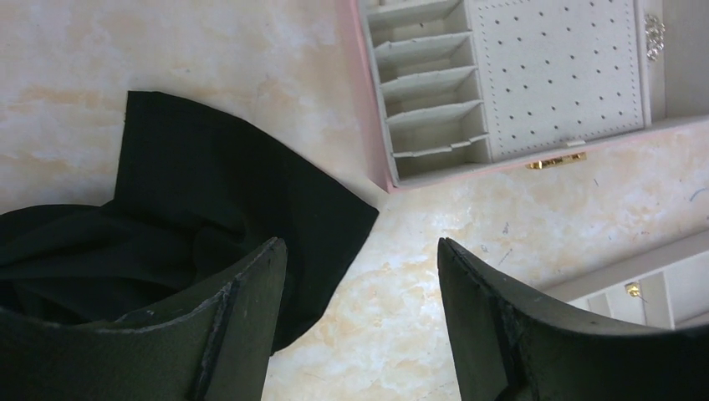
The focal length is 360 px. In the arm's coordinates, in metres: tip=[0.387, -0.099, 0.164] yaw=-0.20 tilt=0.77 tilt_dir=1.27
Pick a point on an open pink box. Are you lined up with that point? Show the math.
Open pink box: at (552, 75)
Spot straight below the gripper: (344, 207)
Error right in the picture ≈ 0.125 m
Error up in the picture ≈ 0.089 m
Picture right, in the arm's axes = (cos(yaw), sin(yaw)) = (cos(-0.20), sin(-0.20)) = (0.980, -0.199)
Picture up, in the arm's axes = (-sin(yaw), cos(yaw)) = (0.199, 0.980)
Move = error right · picture right + error up · picture up = 0.125 · (0.980, -0.199) + 0.089 · (0.199, 0.980) = (0.140, 0.062) m
Goal = tip + move = (0.387, -0.099) + (0.140, 0.062) = (0.527, -0.037) m
Distance to move = √(0.140² + 0.062²) = 0.153 m
Lined up (within 0.02 m)? 0.153 ≥ 0.02, so no
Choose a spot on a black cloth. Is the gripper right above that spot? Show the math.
Black cloth: at (209, 184)
Spot straight below the gripper: (344, 207)
Error right in the picture ≈ -0.091 m
Error up in the picture ≈ 0.021 m
Picture right, in the arm's axes = (cos(yaw), sin(yaw)) = (cos(-0.20), sin(-0.20)) = (0.980, -0.199)
Picture up, in the arm's axes = (-sin(yaw), cos(yaw)) = (0.199, 0.980)
Move = error right · picture right + error up · picture up = -0.091 · (0.980, -0.199) + 0.021 · (0.199, 0.980) = (-0.085, 0.039) m
Goal = tip + move = (0.387, -0.099) + (-0.085, 0.039) = (0.302, -0.060) m
Distance to move = √((-0.085)² + 0.039²) = 0.094 m
Lined up (within 0.02 m)? 0.094 ≥ 0.02, so no
